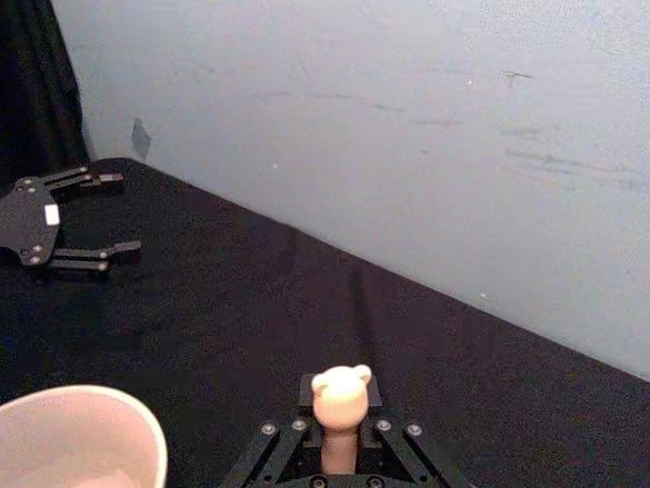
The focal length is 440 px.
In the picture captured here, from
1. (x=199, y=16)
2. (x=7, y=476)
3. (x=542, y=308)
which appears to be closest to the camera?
(x=7, y=476)

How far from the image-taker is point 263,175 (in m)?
0.590

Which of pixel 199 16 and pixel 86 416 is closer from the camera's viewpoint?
pixel 86 416

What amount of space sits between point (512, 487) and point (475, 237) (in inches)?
8.50

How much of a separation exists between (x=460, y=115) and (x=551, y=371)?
232mm

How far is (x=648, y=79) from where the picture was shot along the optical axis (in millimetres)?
290

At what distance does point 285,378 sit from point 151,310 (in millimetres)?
168

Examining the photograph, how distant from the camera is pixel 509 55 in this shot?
338 mm

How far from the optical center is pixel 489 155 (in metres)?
0.380

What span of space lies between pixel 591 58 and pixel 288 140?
0.324m

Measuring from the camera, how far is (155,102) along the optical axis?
2.272ft

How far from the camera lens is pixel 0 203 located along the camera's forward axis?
31.5cm

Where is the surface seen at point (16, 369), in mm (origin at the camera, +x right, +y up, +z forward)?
(-267, -109, 369)

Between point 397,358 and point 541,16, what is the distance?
11.29 inches

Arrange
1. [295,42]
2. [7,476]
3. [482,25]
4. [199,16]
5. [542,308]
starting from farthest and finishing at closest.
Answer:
[199,16] > [295,42] > [542,308] > [482,25] > [7,476]

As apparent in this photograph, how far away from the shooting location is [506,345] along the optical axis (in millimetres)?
393

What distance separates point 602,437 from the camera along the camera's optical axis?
316 millimetres

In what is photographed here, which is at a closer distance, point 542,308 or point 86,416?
point 86,416

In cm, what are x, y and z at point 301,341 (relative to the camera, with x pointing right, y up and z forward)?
(-2.2, -9.0, 40.0)

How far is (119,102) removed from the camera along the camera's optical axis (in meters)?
0.767

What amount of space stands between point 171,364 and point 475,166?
0.320m

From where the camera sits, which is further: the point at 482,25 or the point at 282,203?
the point at 282,203

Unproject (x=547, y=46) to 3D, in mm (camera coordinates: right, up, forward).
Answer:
(162, 144, 319)
